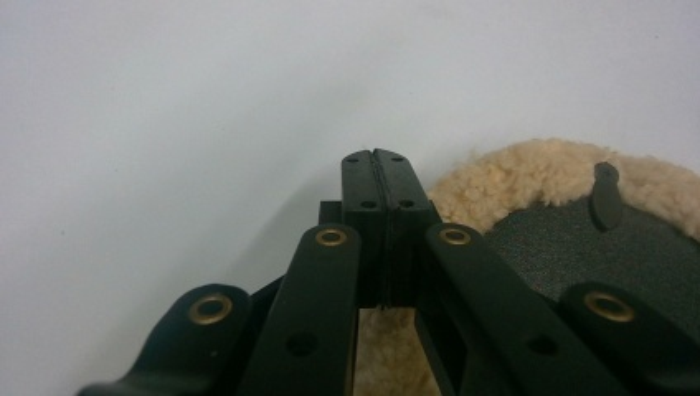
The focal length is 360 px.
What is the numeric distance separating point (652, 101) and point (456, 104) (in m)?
0.09

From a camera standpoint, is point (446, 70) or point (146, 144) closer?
point (146, 144)

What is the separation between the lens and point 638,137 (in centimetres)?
15.1

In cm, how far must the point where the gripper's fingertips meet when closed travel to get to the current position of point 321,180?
2.6

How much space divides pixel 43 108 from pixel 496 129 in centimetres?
17.2

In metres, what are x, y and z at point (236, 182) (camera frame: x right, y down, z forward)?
(-0.040, -0.006, 0.125)

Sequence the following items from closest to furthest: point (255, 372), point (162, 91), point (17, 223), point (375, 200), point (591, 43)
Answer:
point (255, 372) → point (375, 200) → point (17, 223) → point (162, 91) → point (591, 43)

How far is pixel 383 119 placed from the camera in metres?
0.14

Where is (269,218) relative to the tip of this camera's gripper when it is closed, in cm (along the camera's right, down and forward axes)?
(-3.2, 1.1, 1.4)

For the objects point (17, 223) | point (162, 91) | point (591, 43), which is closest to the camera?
point (17, 223)

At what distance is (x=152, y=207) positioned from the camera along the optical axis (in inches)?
4.69

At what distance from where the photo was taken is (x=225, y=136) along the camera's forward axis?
0.13 metres

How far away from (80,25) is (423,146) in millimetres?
149

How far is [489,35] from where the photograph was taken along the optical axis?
0.546ft

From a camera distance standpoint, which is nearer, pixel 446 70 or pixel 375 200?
pixel 375 200

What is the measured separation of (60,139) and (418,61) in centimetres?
14.1

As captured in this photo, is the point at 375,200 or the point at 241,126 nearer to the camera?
the point at 375,200

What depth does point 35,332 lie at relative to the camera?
0.10 m

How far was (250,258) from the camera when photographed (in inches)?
4.55

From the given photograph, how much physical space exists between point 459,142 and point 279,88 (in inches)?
2.94

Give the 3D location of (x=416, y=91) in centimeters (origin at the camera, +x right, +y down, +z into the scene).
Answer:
(2.8, -4.5, 14.9)

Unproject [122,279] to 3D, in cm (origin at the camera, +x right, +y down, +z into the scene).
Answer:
(-7.0, 2.5, 10.9)

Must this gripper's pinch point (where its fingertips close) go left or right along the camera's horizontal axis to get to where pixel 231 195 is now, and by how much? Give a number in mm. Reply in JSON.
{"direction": "left", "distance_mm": 45}

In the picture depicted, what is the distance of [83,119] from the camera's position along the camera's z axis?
12.9cm

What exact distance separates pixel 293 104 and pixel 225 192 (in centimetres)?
4.4

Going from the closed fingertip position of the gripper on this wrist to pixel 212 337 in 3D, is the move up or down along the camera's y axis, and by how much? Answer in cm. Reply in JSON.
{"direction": "down", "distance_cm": 2.6}

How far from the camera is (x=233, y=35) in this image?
0.15 metres
